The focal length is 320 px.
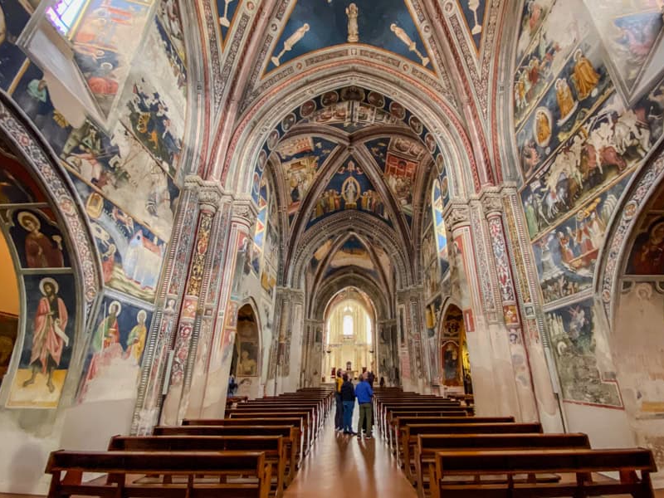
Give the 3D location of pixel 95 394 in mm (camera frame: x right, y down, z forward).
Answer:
(-3901, 2403, 5519)

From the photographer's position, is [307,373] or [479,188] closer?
[479,188]

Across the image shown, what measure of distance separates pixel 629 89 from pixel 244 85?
994cm

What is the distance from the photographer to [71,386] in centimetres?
502

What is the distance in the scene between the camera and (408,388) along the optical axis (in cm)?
1782

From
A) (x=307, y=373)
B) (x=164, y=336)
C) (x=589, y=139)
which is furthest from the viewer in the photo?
(x=307, y=373)

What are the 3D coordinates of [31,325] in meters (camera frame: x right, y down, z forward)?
(-4.56, 1.17, 5.13)

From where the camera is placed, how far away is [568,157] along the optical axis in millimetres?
6205

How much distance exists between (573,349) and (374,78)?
10307mm

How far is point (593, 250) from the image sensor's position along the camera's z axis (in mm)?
5479

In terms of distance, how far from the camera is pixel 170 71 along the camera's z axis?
8.23 m

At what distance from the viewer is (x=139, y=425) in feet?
21.6

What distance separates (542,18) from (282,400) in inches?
490

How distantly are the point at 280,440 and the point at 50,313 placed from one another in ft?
13.7

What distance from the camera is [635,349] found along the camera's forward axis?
4.93 meters

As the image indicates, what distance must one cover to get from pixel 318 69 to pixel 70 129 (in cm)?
856

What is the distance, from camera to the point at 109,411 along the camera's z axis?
19.1ft

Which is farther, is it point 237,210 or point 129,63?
point 237,210

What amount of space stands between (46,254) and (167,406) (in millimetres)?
4006

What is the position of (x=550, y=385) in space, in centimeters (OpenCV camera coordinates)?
(473, 295, 680)

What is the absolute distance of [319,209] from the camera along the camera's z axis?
768 inches

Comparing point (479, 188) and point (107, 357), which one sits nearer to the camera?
point (107, 357)

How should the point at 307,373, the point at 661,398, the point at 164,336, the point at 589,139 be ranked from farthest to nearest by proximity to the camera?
the point at 307,373 → the point at 164,336 → the point at 589,139 → the point at 661,398
